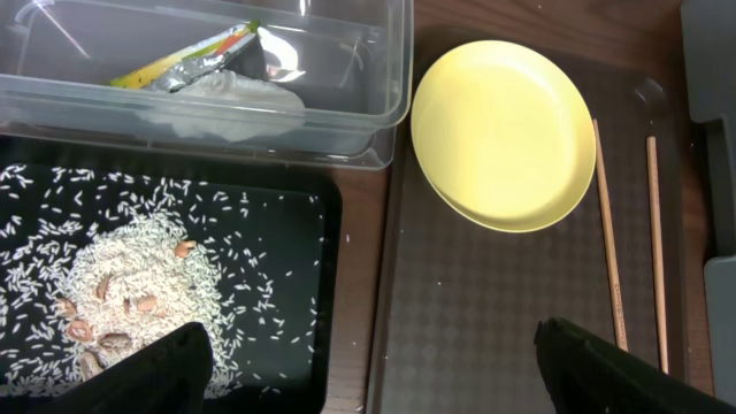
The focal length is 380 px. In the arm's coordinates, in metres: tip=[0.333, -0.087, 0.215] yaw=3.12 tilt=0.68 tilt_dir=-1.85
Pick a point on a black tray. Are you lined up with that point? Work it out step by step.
Black tray: pixel (290, 228)
Where the gripper would land if lowered vertically: (314, 298)
Gap right in the image ≈ -0.022 m
Gap up in the image ≈ 0.058 m
Image right, in the arm's axes = (cos(yaw), sin(yaw)) = (cos(3.12), sin(3.12)) = (-1.000, 0.022)
Image up, in the arm's axes = (-sin(yaw), cos(yaw)) = (-0.022, -1.000)
Move = gap right * image right + gap up * image up = -0.022 * (-1.000, 0.022) + 0.058 * (-0.022, -1.000) = (0.021, -0.058) m
New position = tip + move = (0.333, -0.087) + (0.021, -0.058) = (0.354, -0.145) m
Length of the move = sqrt(0.021^2 + (-0.058)^2) = 0.062 m
Lined up (within 0.02 m)? 0.062 >= 0.02, so no
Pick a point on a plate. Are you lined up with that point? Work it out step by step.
Plate: pixel (504, 136)
Where the gripper would land if lowered vertically: (314, 298)
Gap right in the image ≈ 0.177 m
Gap up in the image ≈ 0.154 m
Image right, in the arm's axes = (cos(yaw), sin(yaw)) = (cos(3.12), sin(3.12)) = (-1.000, 0.022)
Image up, in the arm's axes = (-sin(yaw), cos(yaw)) = (-0.022, -1.000)
Move = gap right * image right + gap up * image up = 0.177 * (-1.000, 0.022) + 0.154 * (-0.022, -1.000) = (-0.180, -0.150) m
New position = tip + move = (0.333, -0.087) + (-0.180, -0.150) = (0.153, -0.237) m
Length of the move = sqrt((-0.180)^2 + (-0.150)^2) = 0.234 m
Lined up (within 0.02 m)? 0.234 >= 0.02, so no
